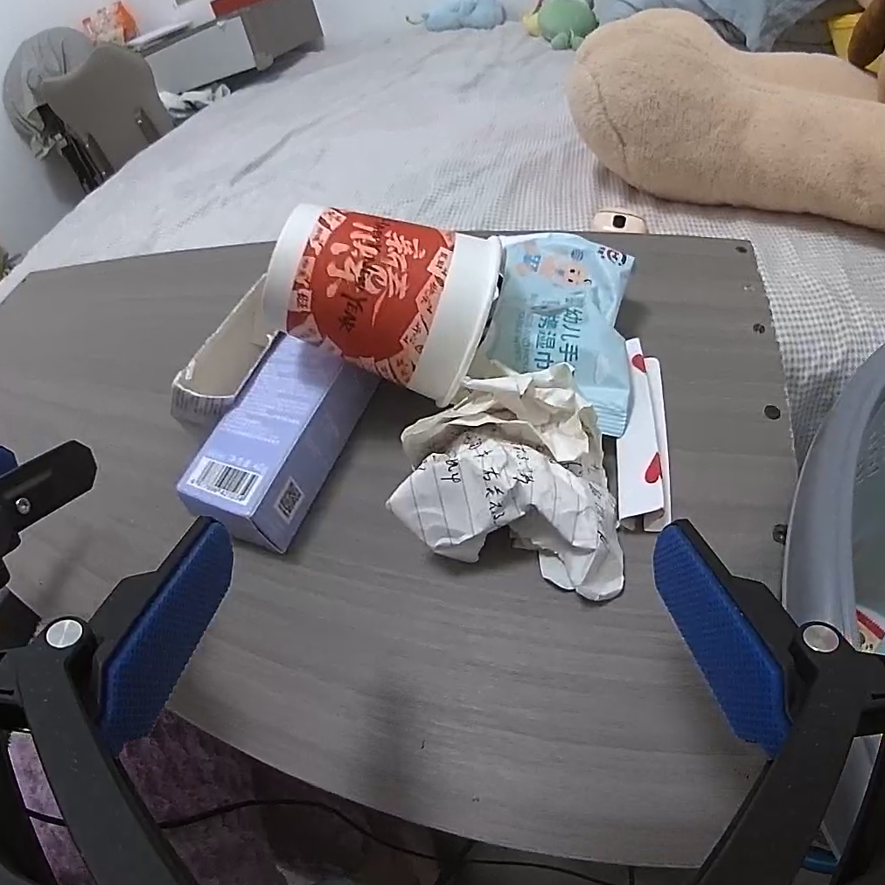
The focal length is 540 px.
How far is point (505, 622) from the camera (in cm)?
16.6
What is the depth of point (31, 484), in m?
0.128
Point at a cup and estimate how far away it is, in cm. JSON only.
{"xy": [397, 298], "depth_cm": 18.6}
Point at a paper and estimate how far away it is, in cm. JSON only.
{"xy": [513, 456], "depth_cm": 17.2}
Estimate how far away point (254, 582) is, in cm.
19.5
